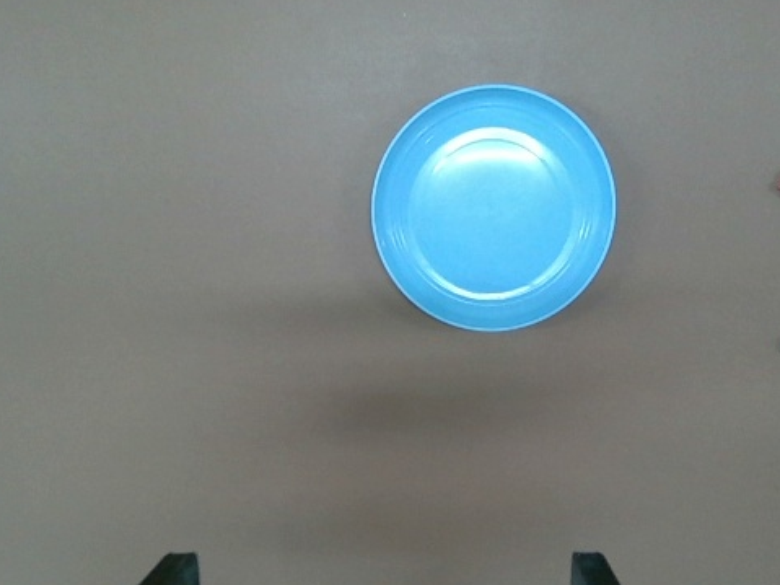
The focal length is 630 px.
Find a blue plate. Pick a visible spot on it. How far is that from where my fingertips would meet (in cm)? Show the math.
Where the fingertips would meet: pixel (387, 566), depth ≈ 16.4 cm
Blue plate: pixel (492, 199), depth ≈ 52.6 cm
Forward = object depth - fingertip depth = 52.6 - 16.4 = 36.2 cm
Right of the fingertips ≈ 6.5 cm
Down from the fingertips ≈ -16.9 cm
Total distance = √(forward² + right² + down²) = √(36.2² + 6.5² + (-16.9)²) = 40.5 cm
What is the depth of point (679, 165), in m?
0.524
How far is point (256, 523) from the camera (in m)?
0.608
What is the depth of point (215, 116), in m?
0.520
